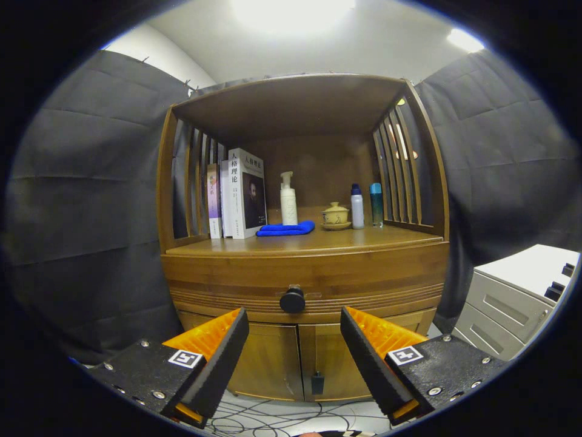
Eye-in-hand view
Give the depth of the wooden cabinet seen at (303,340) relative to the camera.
27 centimeters.
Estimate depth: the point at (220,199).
51 centimeters.
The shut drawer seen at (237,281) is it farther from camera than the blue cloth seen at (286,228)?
No.
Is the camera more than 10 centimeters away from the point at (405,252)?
Yes.
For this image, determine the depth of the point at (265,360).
28 centimeters.
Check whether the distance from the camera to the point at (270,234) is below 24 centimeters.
No.
